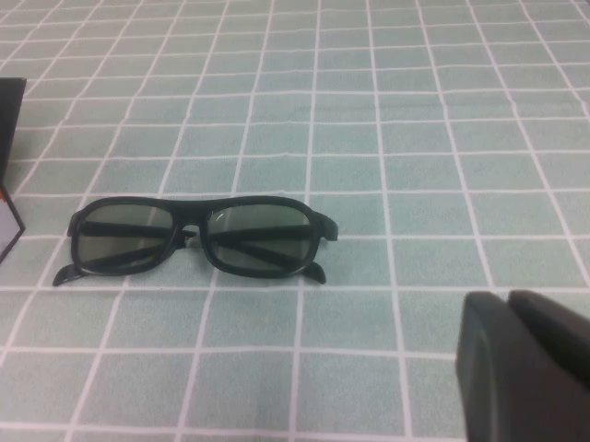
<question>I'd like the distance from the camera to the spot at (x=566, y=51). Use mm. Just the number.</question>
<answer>564</answer>
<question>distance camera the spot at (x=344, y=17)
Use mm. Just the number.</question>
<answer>670</answer>
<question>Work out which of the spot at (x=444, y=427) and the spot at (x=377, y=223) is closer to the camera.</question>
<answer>spot at (x=444, y=427)</answer>
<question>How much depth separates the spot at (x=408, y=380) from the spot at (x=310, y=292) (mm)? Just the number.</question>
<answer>50</answer>
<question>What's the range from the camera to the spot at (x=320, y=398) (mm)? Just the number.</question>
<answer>274</answer>
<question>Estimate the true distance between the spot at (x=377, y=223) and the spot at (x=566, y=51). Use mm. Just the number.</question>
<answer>336</answer>
